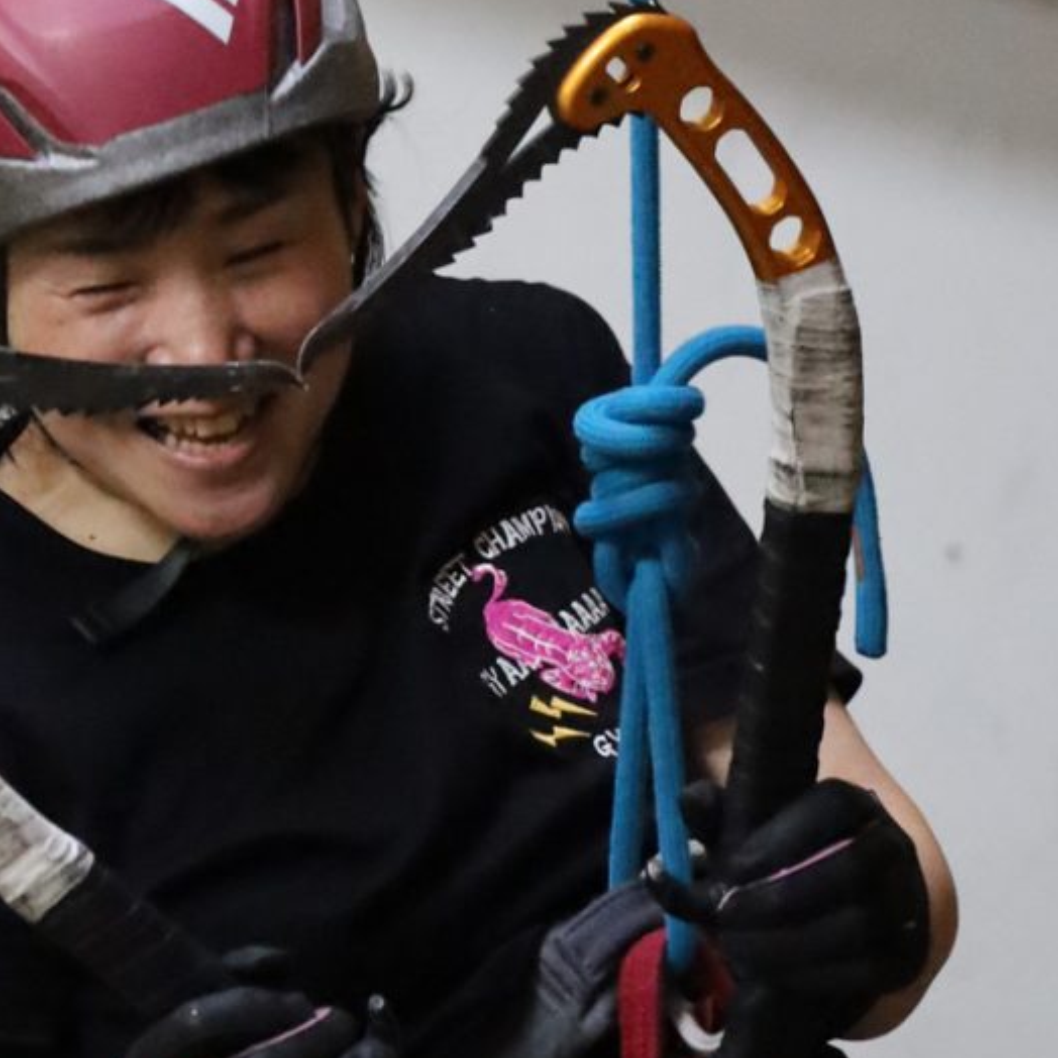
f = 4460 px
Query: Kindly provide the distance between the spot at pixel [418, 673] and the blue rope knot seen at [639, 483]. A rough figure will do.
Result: 17 cm
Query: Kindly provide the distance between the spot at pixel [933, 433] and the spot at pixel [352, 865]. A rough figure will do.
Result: 108 cm
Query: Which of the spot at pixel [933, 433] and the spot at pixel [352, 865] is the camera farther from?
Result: the spot at pixel [933, 433]
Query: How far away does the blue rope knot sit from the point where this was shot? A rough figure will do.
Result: 179 cm
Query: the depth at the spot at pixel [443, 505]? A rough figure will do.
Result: 196 cm
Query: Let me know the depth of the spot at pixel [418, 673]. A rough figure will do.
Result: 192 cm
